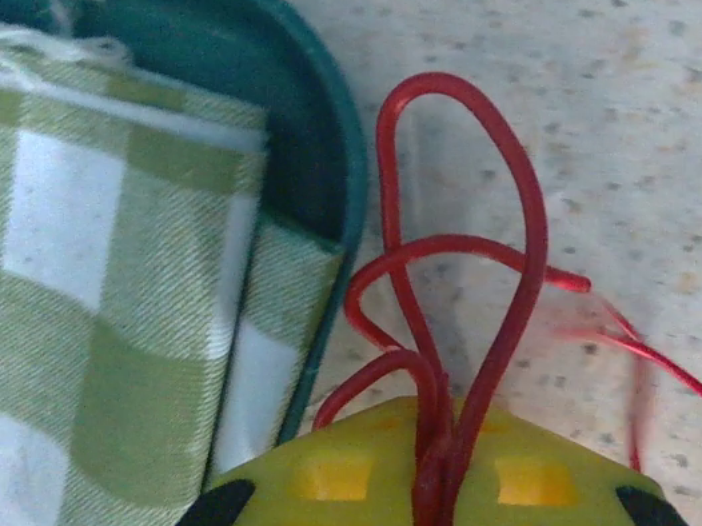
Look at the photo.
Starting at the middle of the photo, does the path to the green checked cloth at (x=130, y=171) head away from or towards the right border?
away from
If the camera pans steadily, which direction, right or left, keeps the green checked cloth at (x=130, y=171) in view the longest?
left
To hold on to the part of the teal tray at (x=199, y=24) with a single half-width crop, which side should I cut away, right or left?
right
